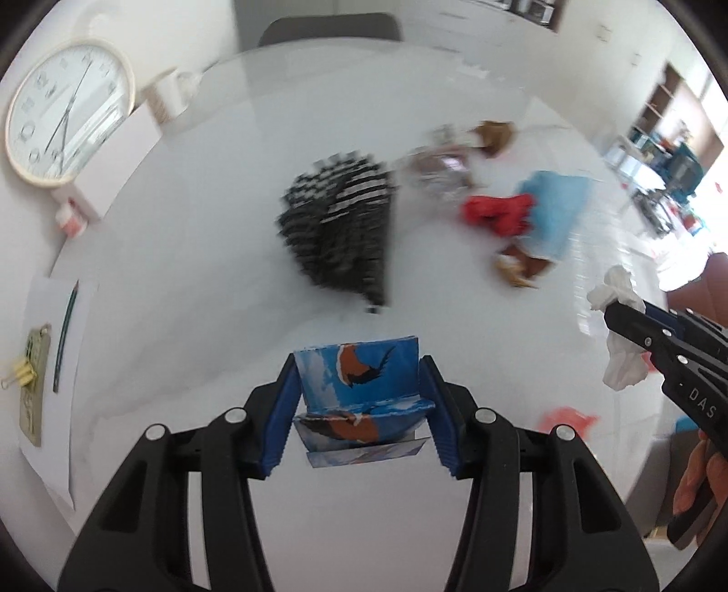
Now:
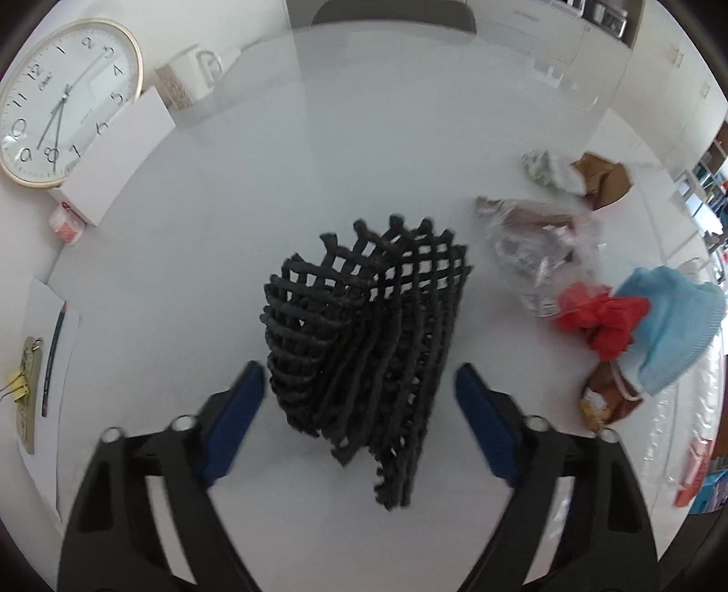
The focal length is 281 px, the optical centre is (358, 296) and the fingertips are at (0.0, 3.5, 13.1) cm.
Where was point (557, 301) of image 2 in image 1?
[460, 205]
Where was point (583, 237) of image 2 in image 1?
[473, 166]
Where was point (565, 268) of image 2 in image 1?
[465, 191]
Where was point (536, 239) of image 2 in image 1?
[442, 174]
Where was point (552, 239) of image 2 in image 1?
[449, 169]
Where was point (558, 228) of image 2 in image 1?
[450, 159]
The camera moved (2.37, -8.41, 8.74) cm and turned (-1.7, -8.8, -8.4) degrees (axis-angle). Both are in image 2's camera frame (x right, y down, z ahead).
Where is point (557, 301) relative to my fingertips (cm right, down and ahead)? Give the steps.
In image 1: (460, 205)
Lens distortion: too large to triangulate
Depth ~ 15.1 cm
Right of the camera ~ 13.1 cm
Down from the camera ~ 0.3 cm
From the fingertips = (right, down, depth) - fingertips = (13.1, 0.3, 15.1) - (0.0, 3.5, 13.1) = (13.1, -3.2, 2.0) cm
Between the fingers? no
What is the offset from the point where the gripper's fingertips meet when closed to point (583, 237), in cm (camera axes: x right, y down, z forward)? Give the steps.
In image 1: (473, 166)
Lens distortion: too large to triangulate
Depth ~ 14.9 cm
Right of the camera ~ 16.0 cm
Down from the camera ~ -4.2 cm
From the fingertips = (right, down, depth) - fingertips = (16.0, -4.2, 14.9) - (0.0, 3.5, 13.1) = (16.0, -7.7, 1.8) cm
Between the fingers? no
